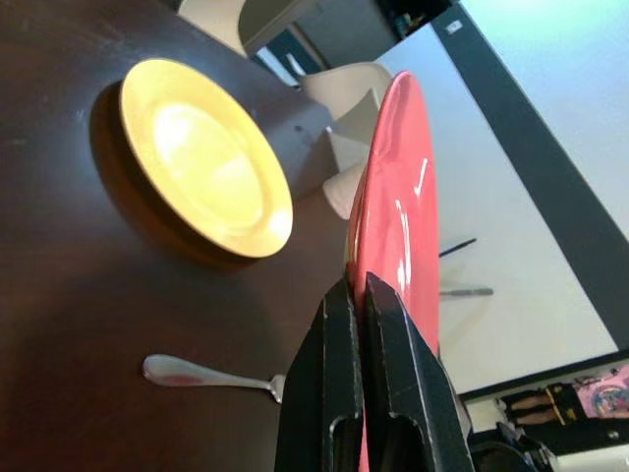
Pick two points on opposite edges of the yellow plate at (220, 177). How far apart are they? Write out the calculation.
True span ≈ 20.7 cm
Edges: (135, 66), (277, 251)
Span in the image = √((277 − 135)² + (251 − 66)²) = 233 px
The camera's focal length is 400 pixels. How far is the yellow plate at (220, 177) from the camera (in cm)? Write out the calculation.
Distance = focal length × true span ÷ span in the image = 400 × 20.7 ÷ 233 = 35.5 cm
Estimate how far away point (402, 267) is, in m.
0.212
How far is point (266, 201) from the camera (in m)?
0.442
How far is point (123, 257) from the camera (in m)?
0.264
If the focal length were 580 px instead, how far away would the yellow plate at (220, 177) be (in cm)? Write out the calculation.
Distance = focal length × true span ÷ span in the image = 580 × 20.7 ÷ 233 = 51.5 cm
